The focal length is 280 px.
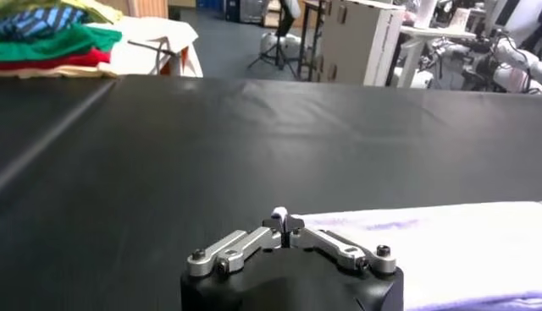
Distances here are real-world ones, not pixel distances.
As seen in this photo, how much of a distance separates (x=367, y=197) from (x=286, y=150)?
0.106m

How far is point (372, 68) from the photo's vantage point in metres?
1.238

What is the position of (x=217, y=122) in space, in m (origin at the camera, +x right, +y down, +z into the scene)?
(-0.072, -0.044, 0.368)

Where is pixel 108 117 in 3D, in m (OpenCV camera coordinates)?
(-0.210, -0.049, 0.356)

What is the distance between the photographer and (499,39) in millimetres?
1452

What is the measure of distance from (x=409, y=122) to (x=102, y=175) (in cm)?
40.7

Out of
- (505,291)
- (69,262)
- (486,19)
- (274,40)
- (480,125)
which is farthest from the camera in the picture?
(274,40)

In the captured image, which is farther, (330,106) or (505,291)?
(330,106)

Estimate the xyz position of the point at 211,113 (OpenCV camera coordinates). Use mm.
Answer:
(-84, -59, 388)

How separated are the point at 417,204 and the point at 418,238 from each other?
0.033 meters

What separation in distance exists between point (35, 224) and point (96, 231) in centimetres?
4.8

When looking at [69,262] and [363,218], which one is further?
[363,218]

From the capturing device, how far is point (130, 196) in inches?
9.62

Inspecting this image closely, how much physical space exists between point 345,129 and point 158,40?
1.859 feet

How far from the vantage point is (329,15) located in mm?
1629

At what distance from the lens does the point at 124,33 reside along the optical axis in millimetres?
731

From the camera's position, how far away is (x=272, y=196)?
0.259 metres

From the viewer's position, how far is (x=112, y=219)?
8.75 inches

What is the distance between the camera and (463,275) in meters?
0.230

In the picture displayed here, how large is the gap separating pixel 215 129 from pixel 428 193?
0.826ft

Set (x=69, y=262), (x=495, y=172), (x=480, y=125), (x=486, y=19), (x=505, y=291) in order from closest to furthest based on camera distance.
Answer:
1. (x=69, y=262)
2. (x=505, y=291)
3. (x=495, y=172)
4. (x=480, y=125)
5. (x=486, y=19)

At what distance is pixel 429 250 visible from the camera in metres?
0.241

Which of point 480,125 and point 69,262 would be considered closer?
point 69,262
